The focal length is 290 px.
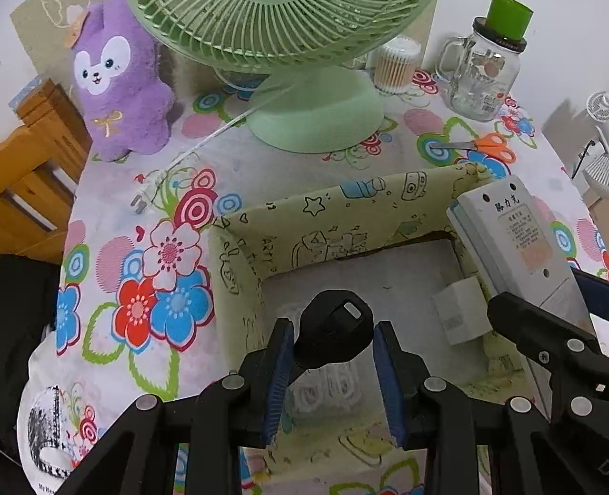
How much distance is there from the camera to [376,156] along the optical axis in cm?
30.5

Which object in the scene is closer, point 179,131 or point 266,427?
point 266,427

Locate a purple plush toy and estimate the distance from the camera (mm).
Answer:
(118,77), 238 mm

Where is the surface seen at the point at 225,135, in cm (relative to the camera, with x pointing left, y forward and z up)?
(10.0, 33.5, 13.8)

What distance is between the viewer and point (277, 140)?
315 millimetres

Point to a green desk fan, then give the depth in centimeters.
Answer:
[290,5], 13.3 centimeters

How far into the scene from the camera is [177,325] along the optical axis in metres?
0.240

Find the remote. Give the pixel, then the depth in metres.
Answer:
[518,244], 0.101 metres

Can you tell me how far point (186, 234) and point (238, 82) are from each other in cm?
25.0

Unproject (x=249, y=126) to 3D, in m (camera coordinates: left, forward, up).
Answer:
(0.069, 0.334, 0.148)

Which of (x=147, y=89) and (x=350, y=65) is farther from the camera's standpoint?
(x=350, y=65)

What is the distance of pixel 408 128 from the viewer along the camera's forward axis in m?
0.324

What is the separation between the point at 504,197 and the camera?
10.9cm

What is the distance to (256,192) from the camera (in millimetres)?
294

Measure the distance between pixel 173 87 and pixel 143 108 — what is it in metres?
0.111

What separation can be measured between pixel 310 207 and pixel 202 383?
17.1 centimetres

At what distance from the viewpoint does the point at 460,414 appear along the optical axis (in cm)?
5.9

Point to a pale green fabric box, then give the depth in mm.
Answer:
(309, 225), 181 mm

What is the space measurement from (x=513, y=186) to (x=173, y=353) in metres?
0.277

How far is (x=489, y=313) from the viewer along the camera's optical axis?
106 mm

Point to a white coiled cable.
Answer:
(328, 389)

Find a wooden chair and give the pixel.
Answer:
(4, 201)
